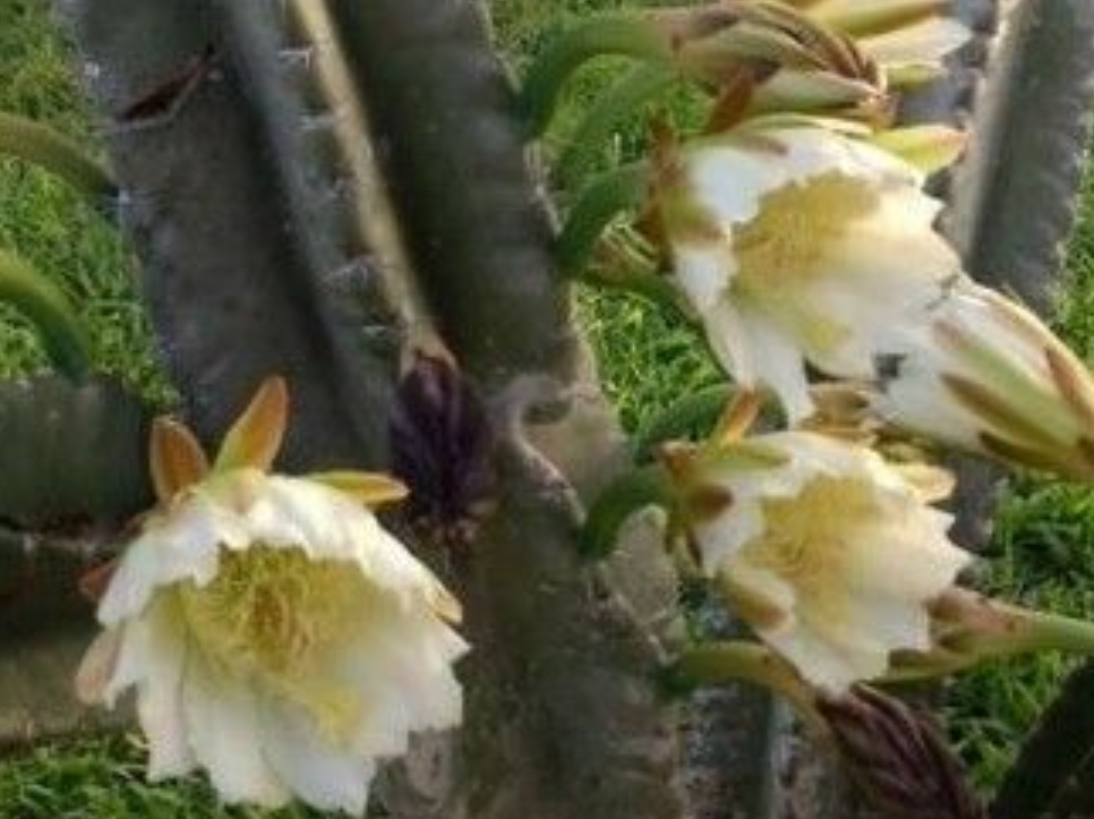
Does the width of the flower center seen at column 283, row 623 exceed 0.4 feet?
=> No
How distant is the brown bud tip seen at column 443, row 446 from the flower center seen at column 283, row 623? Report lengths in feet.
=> 0.4 feet
